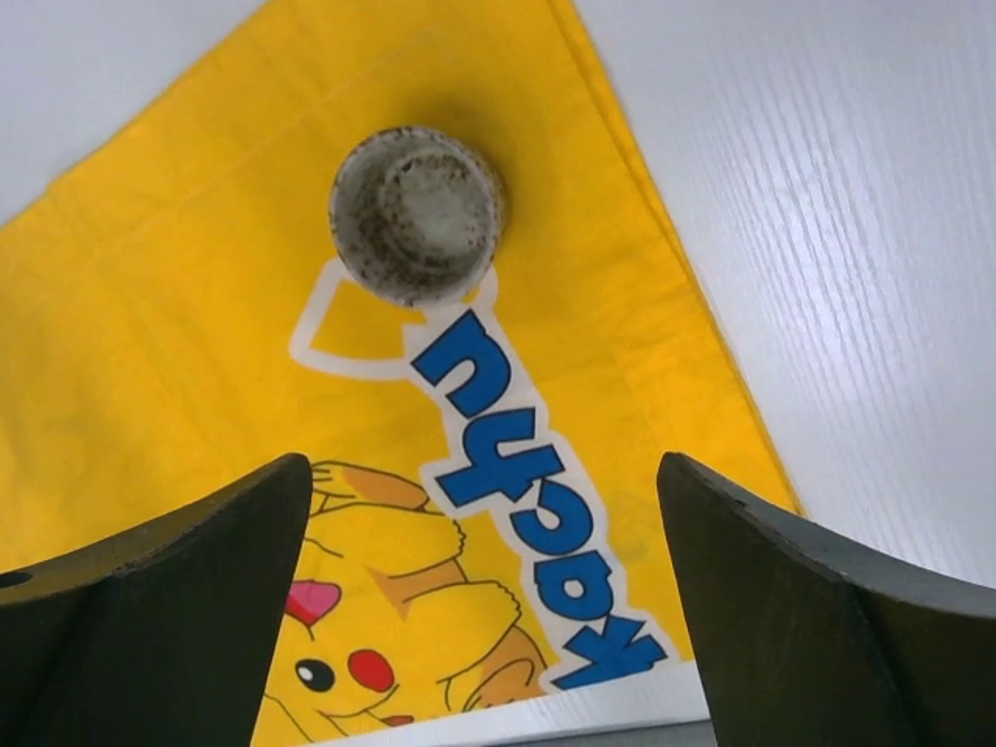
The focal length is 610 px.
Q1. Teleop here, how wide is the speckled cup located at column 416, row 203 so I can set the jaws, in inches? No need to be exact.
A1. 3 inches

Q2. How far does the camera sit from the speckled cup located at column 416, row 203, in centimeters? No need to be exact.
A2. 27 centimeters

